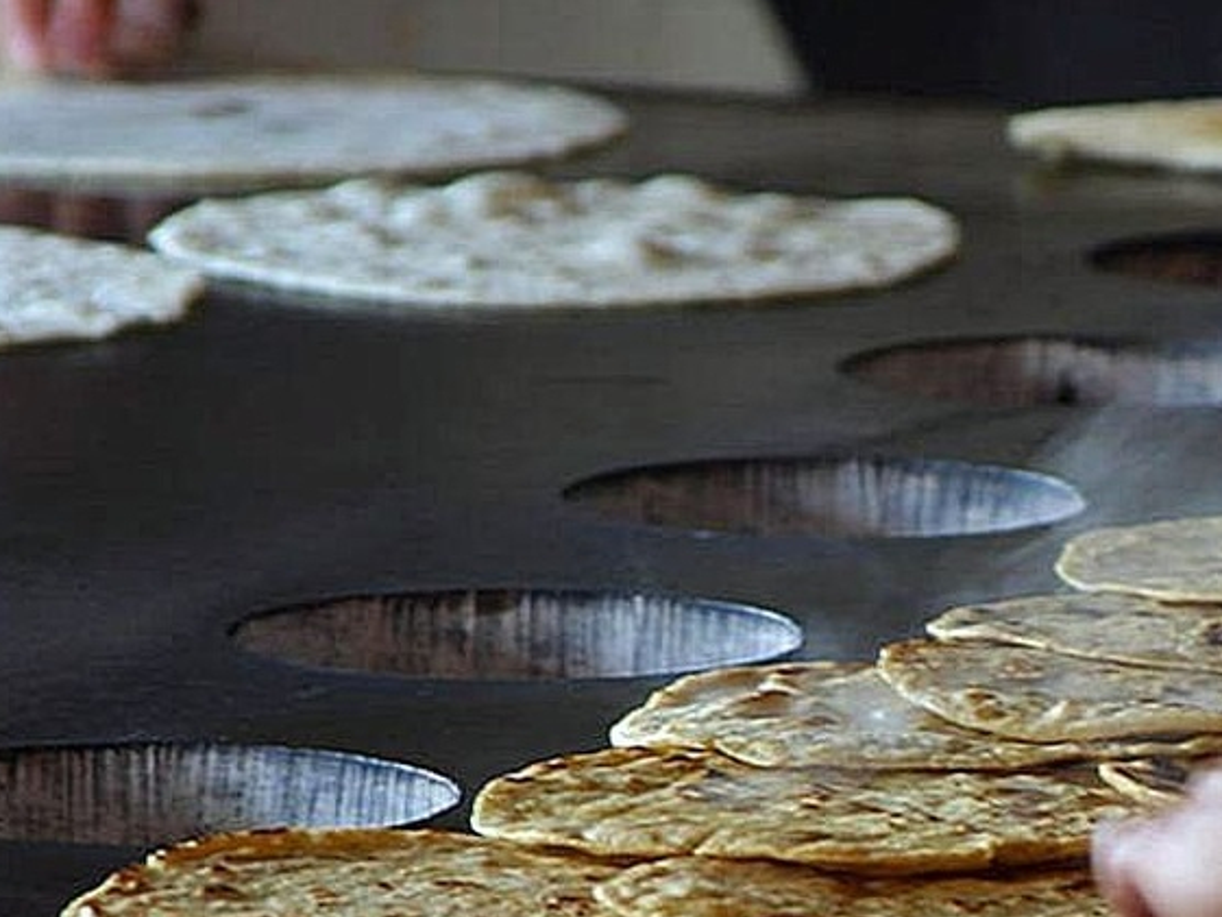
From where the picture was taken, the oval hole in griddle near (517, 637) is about 1.37 m away.
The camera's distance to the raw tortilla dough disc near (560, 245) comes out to 1.88 m.
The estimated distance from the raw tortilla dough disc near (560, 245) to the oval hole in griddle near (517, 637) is 0.53 m.
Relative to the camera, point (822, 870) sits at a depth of 1.09 m.
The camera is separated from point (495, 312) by 1.77 m.
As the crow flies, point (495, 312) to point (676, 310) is 0.06 m.
